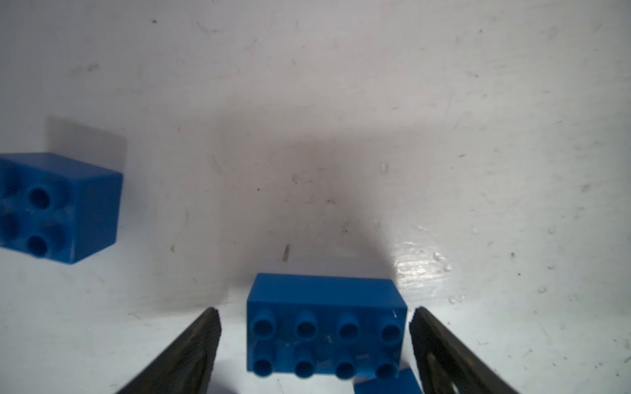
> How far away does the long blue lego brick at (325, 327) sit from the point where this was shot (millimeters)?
87 millimeters
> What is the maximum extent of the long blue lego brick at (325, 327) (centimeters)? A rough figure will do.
6 centimeters
